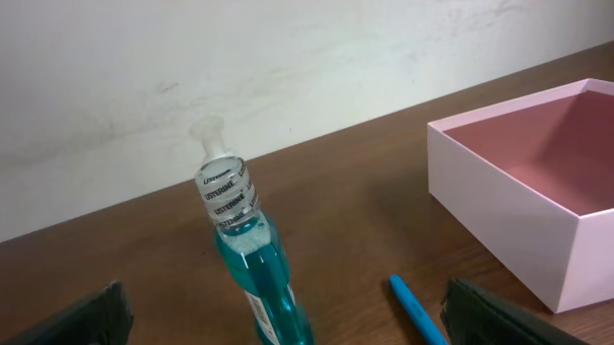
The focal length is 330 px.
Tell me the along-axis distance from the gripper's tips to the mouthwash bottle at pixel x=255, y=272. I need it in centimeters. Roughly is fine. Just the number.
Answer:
8
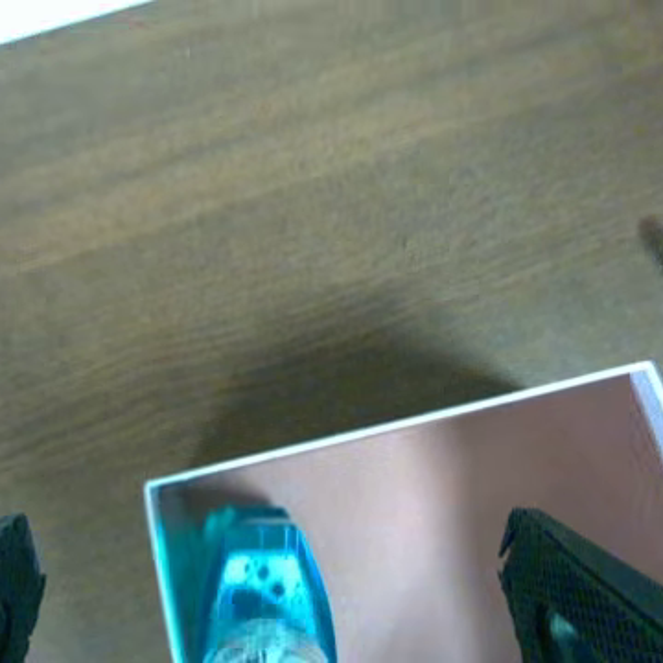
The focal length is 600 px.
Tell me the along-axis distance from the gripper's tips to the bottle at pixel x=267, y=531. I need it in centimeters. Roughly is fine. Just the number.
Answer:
6
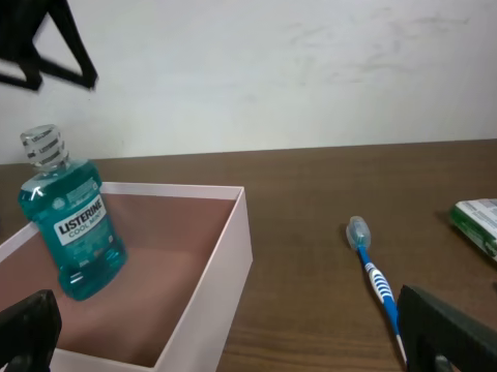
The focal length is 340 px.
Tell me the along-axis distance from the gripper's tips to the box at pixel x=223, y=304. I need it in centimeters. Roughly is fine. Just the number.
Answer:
13
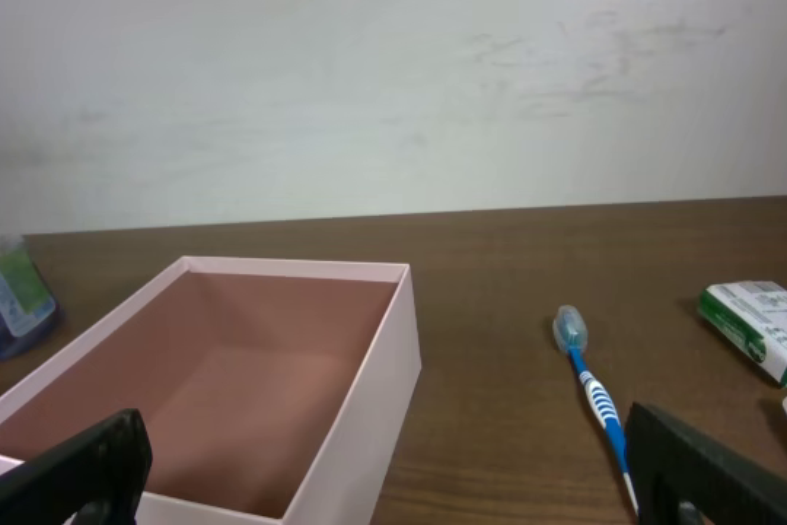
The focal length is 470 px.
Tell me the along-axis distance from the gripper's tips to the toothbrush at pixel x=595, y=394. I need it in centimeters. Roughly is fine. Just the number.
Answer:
17
